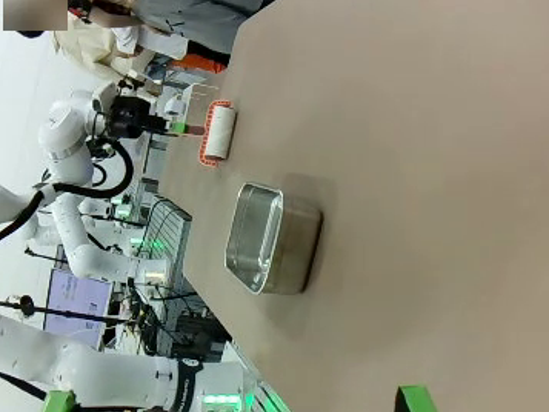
What's the camera depth reading for the point at (442,280)?
[a] 199.6 centimeters [b] 43.2 centimeters [c] 92.9 centimeters
Answer:
b
The point at (265,295) — depth?
[a] 76.9 centimeters [b] 46.6 centimeters
Answer:
a
For this image, is the camera closer to the point at (16,82) or not, when compared with the point at (542,300)?
[a] Yes [b] No
Answer:
b
How far off is the point at (106,48) from whoever took this picture?
[a] 329.9 centimeters [b] 166.7 centimeters [c] 652.9 centimeters [d] 1292.2 centimeters
Answer:
a
Which is more close to camera, the point at (532,212) or the point at (423,108)?
[a] the point at (423,108) [b] the point at (532,212)
Answer:
b
Could you work out the distance between the point at (423,108) and the point at (542,300)?
[a] 23.6 centimeters [b] 13.8 centimeters
Answer:
a
